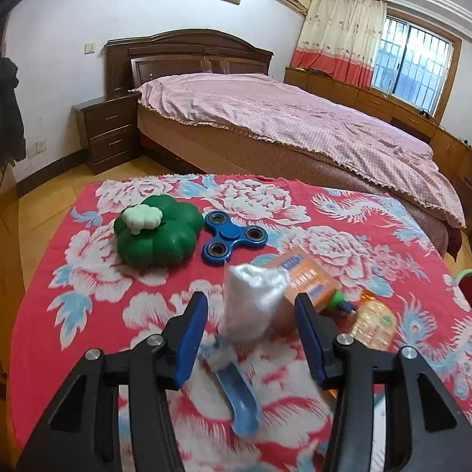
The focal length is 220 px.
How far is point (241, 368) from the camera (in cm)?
14.3
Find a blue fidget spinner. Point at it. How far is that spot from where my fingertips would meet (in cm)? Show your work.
Where the fingertips would meet: pixel (253, 298), depth ≈ 13.1 cm
Blue fidget spinner: pixel (233, 238), depth ≈ 22.4 cm
Forward = object depth - fingertip depth = 22.4 - 13.1 = 9.3 cm
Right of the fingertips ≈ -2.0 cm
Down from the fingertips ≈ -3.7 cm
Total distance = √(forward² + right² + down²) = √(9.3² + (-2.0)² + (-3.7)²) = 10.2 cm
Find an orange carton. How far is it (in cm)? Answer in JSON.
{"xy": [304, 278], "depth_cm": 15.5}
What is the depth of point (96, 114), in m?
0.985
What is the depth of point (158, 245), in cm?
18.4
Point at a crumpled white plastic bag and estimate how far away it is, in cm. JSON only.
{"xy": [253, 305], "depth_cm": 11.4}
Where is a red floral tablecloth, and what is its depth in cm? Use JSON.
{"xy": [75, 327], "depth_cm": 13.4}
